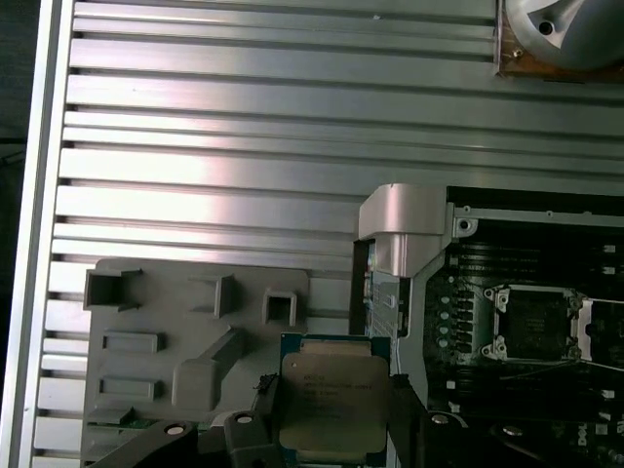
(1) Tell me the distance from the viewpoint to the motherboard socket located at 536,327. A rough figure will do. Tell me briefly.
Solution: Looks like 15 inches.
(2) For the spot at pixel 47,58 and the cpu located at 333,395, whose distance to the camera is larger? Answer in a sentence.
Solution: The spot at pixel 47,58 is further.
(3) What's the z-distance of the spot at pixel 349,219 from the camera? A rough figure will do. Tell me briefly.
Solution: Close to 16 inches.
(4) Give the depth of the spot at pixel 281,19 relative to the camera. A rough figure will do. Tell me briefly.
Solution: Around 16 inches.
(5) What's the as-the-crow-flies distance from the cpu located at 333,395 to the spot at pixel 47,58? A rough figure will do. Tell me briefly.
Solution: approx 18 inches
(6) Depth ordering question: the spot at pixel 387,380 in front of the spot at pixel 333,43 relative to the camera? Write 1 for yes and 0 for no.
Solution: 1
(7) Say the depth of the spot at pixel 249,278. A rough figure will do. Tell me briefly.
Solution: 15 inches or so.
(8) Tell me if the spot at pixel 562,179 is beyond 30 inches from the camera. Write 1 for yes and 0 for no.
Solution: 0
